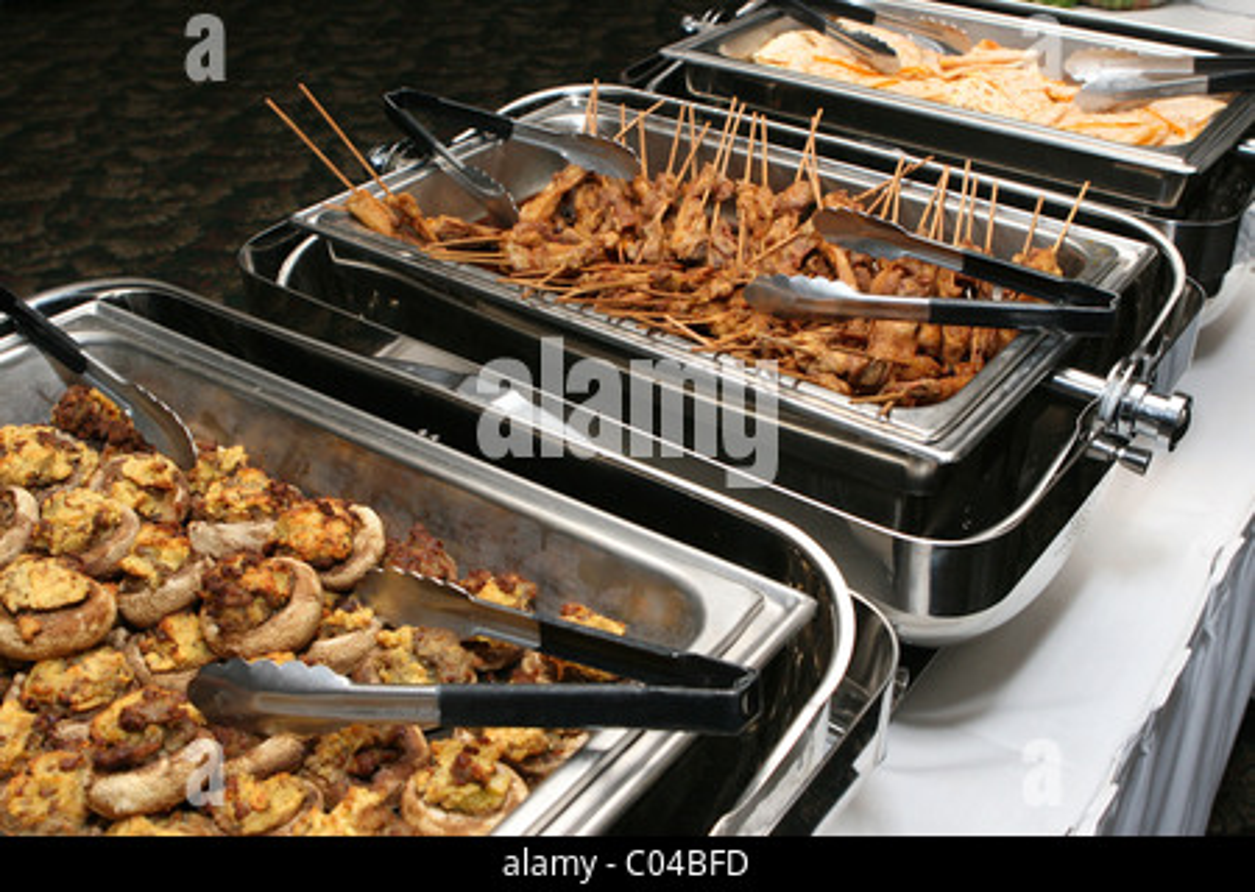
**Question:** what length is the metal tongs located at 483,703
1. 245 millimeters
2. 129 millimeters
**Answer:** 1

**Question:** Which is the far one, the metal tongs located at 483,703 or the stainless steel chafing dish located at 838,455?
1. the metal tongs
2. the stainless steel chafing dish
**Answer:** 2

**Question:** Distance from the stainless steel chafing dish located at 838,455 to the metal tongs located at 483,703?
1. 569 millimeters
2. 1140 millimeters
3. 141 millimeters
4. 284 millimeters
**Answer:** 4

